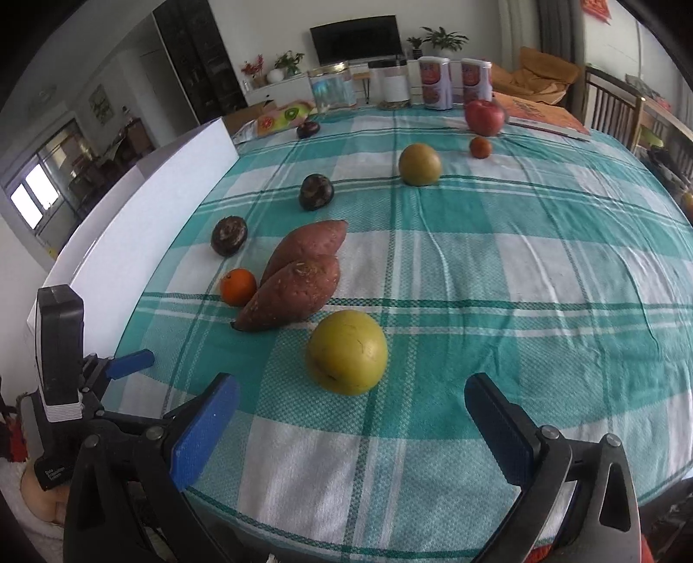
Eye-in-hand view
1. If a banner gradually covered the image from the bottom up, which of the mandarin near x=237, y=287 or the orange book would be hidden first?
the mandarin
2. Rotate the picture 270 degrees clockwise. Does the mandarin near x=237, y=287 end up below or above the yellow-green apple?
below
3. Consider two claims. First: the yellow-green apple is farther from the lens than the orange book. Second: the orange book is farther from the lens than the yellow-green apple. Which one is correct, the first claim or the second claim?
the second claim
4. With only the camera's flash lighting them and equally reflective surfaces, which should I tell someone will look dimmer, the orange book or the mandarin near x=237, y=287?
the orange book
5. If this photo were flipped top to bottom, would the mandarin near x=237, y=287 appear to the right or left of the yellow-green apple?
left
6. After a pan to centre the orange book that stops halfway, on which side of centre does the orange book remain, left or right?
right
